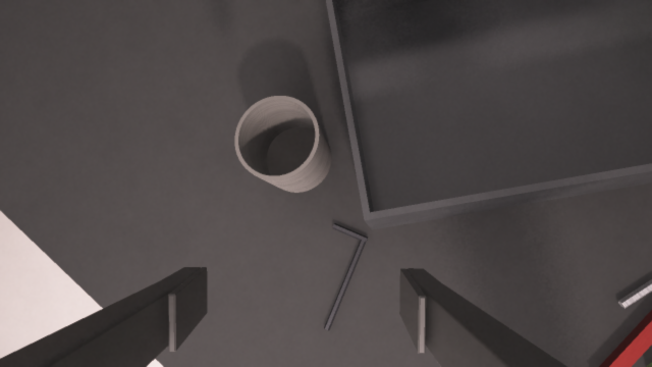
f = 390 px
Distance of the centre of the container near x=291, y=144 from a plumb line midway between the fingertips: 110 millimetres
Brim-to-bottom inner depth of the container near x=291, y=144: 63 millimetres
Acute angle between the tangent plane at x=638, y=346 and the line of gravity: 89 deg
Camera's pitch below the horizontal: 76 deg
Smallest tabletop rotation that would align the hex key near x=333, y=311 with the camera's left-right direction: 66 deg
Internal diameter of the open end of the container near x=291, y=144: 59 millimetres
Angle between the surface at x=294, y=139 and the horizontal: 0 deg
